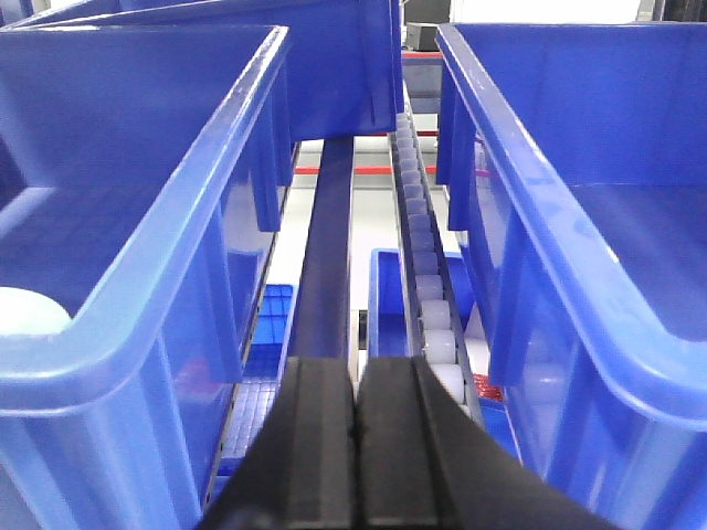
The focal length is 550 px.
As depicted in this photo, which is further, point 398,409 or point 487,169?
point 487,169

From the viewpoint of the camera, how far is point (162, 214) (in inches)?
8.55

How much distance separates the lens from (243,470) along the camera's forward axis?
7.8 cm

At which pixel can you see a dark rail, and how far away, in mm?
(326, 244), 487 mm

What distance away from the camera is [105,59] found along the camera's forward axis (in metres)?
0.54

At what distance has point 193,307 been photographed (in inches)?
9.94

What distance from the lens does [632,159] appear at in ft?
1.94

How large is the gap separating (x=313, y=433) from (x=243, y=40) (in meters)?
0.51

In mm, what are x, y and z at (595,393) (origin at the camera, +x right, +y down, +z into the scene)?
(87, 53, 198)

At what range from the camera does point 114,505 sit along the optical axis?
18.9 cm

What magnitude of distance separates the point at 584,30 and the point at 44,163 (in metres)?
0.57

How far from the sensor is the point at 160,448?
0.22m

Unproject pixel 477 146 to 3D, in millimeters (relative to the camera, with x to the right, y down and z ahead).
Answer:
(88, -71, 387)

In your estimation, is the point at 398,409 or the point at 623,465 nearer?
the point at 398,409

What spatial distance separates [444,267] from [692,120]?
1.039 feet

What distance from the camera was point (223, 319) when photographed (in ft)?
0.99

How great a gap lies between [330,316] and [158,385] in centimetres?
20.1

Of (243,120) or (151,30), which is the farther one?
(151,30)
